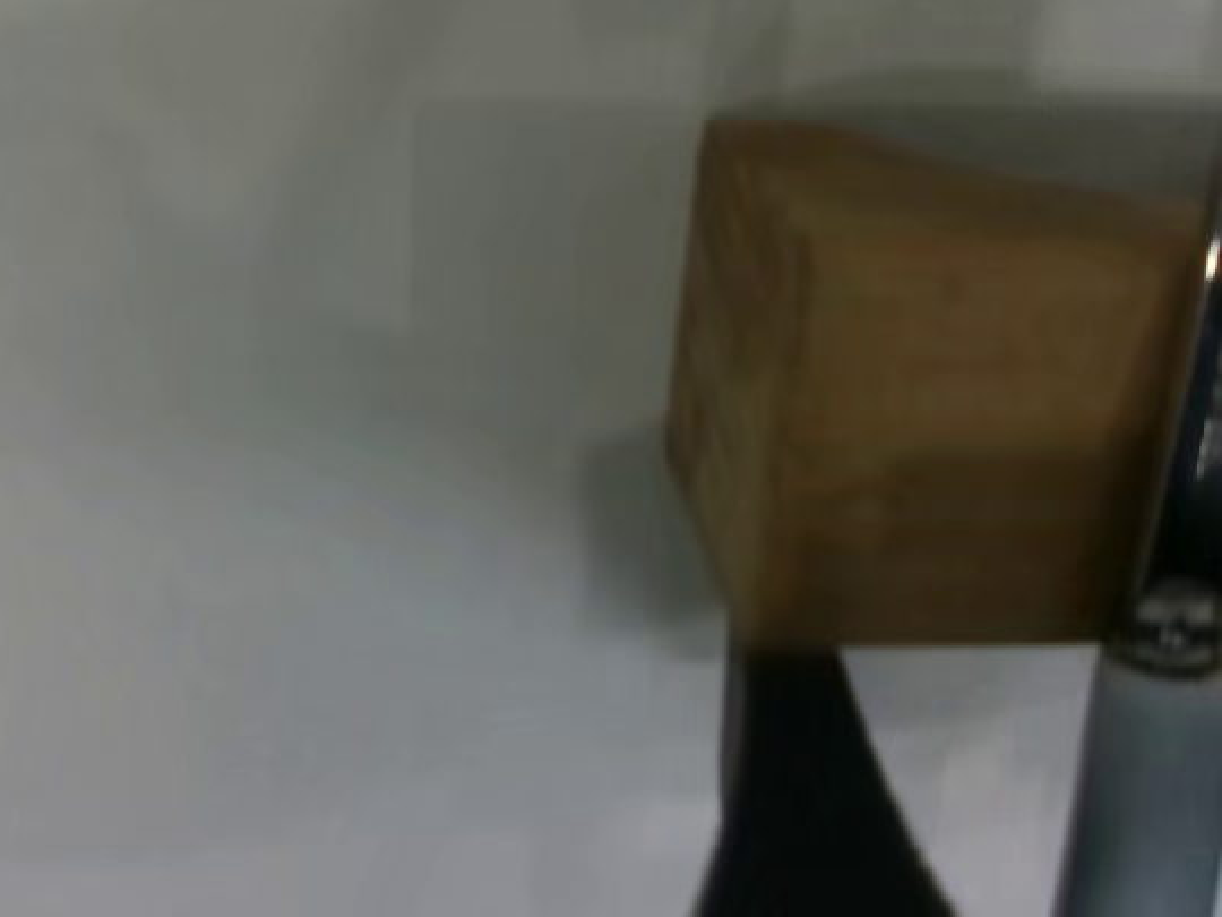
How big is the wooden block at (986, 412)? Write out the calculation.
True span ≈ 4.0 cm
Edges: (674, 370), (1156, 435)
Span in pixels = √((1156 − 674)² + (435 − 370)²) = 486 px
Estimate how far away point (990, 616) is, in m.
0.104
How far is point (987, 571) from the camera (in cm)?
10.2
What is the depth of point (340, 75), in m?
0.111
